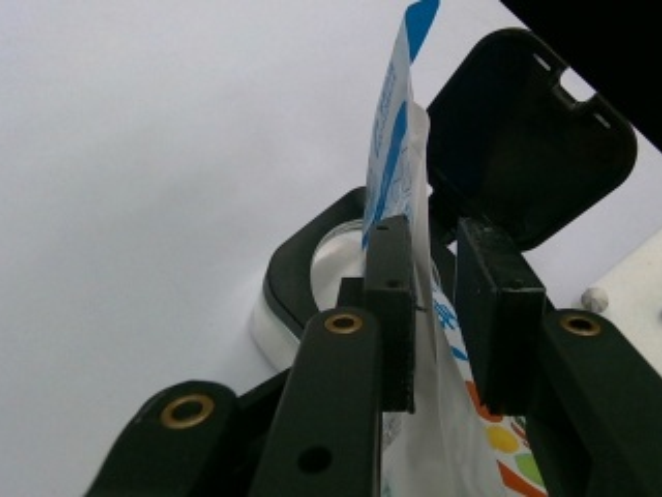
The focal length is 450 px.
the black lid breadth: 7.2cm
